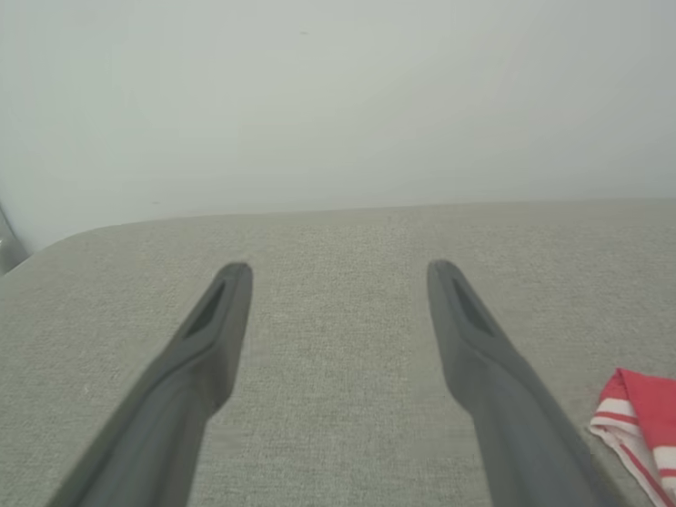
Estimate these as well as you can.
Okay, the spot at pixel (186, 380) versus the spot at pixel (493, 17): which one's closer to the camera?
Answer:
It looks like the spot at pixel (186, 380) is nearer.
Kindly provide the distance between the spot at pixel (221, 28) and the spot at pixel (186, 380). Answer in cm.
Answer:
Around 62 cm.
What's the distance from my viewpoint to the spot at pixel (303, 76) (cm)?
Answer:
Estimated at 61 cm.
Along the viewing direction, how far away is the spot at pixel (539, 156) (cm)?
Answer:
Somewhere near 63 cm.
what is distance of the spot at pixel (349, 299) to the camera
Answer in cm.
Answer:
About 33 cm.
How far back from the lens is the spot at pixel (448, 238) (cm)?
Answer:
Approximately 40 cm.
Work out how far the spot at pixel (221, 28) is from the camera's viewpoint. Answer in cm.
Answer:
About 59 cm.
